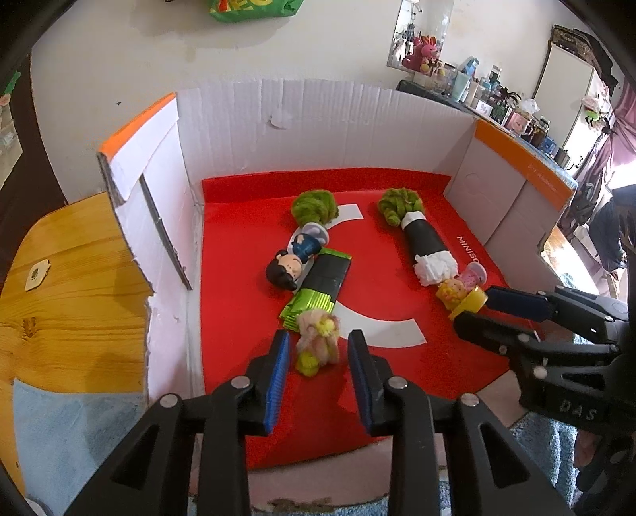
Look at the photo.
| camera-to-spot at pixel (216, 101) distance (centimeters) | 13 |
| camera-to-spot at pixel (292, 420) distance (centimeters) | 11 |
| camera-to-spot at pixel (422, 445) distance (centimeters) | 5 |
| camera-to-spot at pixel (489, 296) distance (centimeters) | 15 |
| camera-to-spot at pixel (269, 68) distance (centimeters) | 72 |
